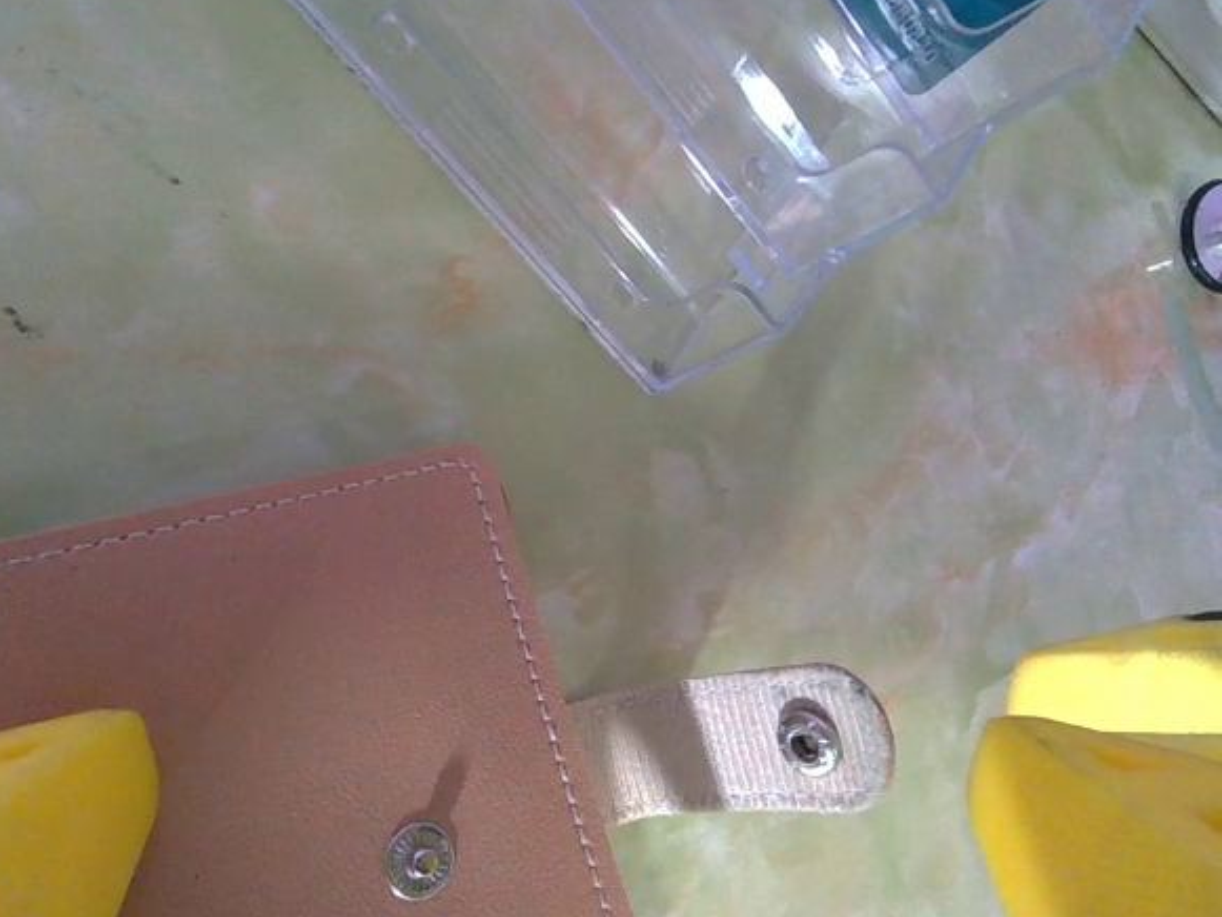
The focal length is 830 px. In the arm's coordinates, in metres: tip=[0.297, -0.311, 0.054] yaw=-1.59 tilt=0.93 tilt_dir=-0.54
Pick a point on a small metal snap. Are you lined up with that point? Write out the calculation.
Small metal snap: pixel (419, 859)
Spot straight below the gripper: (513, 701)
Offset right in the image: about -0.011 m
Offset up in the image: about -0.018 m
Image right, in the arm's axes = (cos(yaw), sin(yaw)) = (cos(-1.59), sin(-1.59)) = (-0.019, -1.000)
Image up, in the arm's axes = (-sin(yaw), cos(yaw)) = (1.000, -0.019)
Move = offset right * image right + offset up * image up = -0.011 * (-0.019, -1.000) + (-0.018) * (1.000, -0.019) = (-0.018, 0.011) m
Target = tip + move = (0.297, -0.311) + (-0.018, 0.011) = (0.279, -0.300) m
Length of the move = sqrt((-0.018)^2 + 0.011^2) = 0.021 m
Lined up (within 0.02 m)? 0.021 >= 0.02, so no
